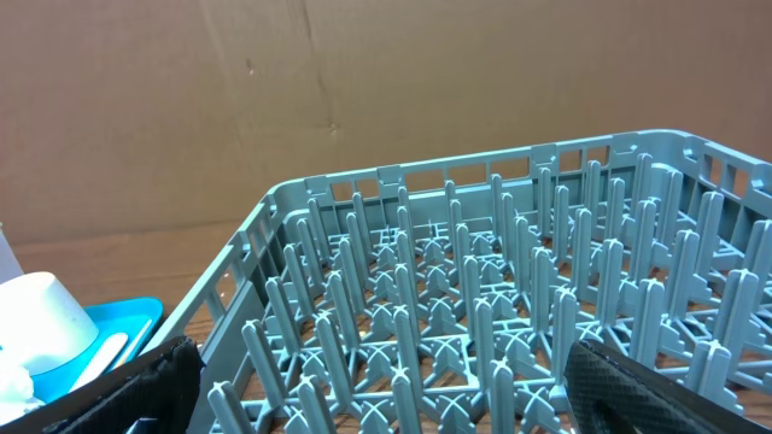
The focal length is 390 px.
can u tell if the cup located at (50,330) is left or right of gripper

left

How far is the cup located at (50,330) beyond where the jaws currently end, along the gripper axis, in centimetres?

around 22.7 centimetres

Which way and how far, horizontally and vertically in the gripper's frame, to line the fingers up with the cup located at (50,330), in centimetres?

left by 33.1 centimetres and down by 19.2 centimetres

